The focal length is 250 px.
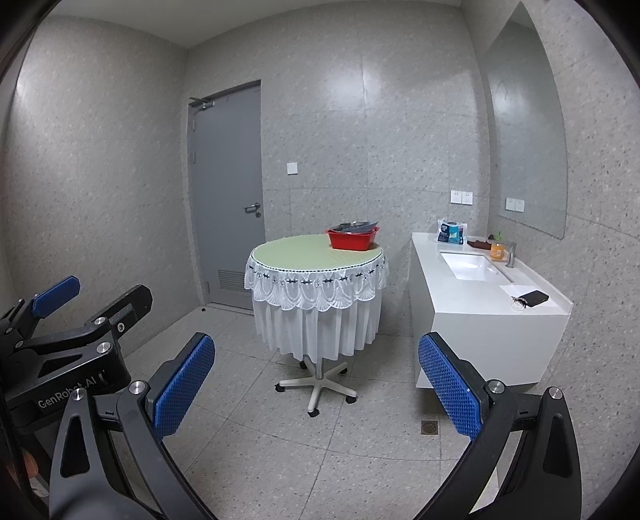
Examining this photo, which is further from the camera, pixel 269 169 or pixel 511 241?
pixel 269 169

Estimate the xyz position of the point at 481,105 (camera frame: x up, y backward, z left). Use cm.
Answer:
(111.1, -117.2, -114.5)

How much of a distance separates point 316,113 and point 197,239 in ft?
5.300

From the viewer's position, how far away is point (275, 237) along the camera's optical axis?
1.968 metres

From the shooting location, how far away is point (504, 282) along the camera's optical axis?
83.1 cm

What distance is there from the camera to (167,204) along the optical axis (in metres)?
1.902

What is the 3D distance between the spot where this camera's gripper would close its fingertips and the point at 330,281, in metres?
0.712

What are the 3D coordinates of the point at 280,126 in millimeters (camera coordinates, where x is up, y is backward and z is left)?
(1046, -1655, 286)

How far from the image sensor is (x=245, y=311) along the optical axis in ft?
7.234

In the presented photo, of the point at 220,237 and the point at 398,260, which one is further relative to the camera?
the point at 220,237

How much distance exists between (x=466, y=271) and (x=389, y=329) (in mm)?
1006

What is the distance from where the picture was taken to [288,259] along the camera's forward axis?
94.6cm

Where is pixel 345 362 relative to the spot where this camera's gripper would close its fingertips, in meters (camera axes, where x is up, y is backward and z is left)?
(-0.559, -1.292, -0.167)

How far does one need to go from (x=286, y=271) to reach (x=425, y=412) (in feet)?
3.438

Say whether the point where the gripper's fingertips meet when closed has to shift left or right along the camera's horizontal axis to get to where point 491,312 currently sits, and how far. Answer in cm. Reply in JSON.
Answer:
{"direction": "right", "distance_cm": 53.2}

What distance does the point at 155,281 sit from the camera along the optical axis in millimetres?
1826

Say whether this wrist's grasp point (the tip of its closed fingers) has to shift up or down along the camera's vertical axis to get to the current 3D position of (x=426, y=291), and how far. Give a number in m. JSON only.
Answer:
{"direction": "down", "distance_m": 0.065}

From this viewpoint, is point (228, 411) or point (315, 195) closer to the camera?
point (228, 411)

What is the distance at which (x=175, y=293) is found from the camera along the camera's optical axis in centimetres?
205.5

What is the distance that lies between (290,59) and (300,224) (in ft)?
4.532

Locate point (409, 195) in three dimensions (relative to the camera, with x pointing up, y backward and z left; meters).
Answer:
(0.475, -1.565, -0.626)

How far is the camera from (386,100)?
4.527ft

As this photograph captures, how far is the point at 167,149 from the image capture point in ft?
5.858

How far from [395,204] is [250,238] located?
47.69 inches

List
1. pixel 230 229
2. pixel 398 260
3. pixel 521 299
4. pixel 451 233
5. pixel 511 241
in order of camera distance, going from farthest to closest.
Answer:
pixel 230 229 → pixel 398 260 → pixel 451 233 → pixel 511 241 → pixel 521 299

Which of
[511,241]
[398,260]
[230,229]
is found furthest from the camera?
[230,229]

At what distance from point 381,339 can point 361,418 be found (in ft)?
2.471
